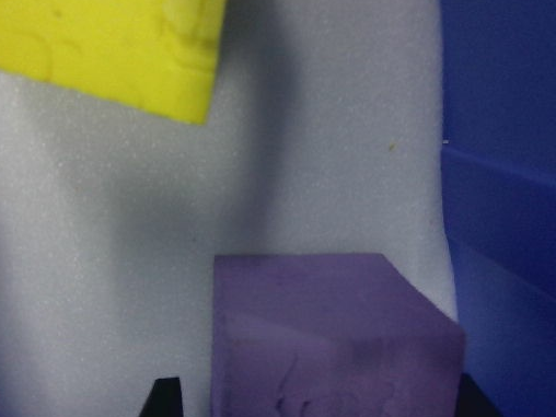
* **purple block visible:** Yep.
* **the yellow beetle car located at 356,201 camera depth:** Not found.
